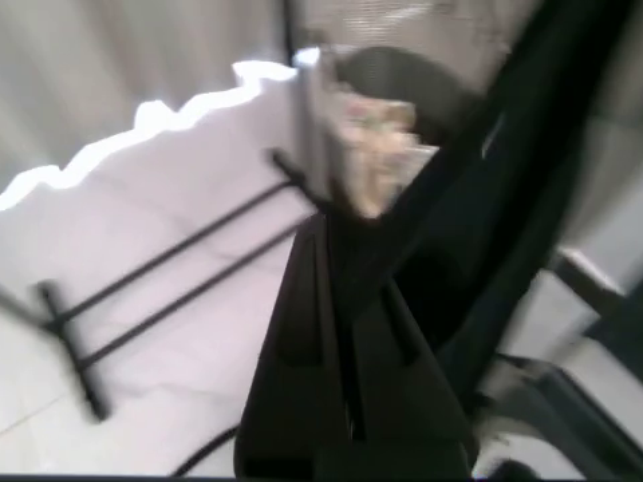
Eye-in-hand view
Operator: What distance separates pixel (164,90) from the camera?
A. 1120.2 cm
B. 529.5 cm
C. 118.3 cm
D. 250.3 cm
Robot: C
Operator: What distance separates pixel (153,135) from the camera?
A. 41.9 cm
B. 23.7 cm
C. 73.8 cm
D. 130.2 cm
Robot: D
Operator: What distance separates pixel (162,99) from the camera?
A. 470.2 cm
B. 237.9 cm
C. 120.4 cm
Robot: C
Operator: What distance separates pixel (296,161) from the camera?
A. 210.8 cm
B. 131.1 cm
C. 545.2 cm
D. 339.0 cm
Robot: B
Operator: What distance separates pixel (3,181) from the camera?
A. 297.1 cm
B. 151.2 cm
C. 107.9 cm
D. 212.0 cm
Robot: C
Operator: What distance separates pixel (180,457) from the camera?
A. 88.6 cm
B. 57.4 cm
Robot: A
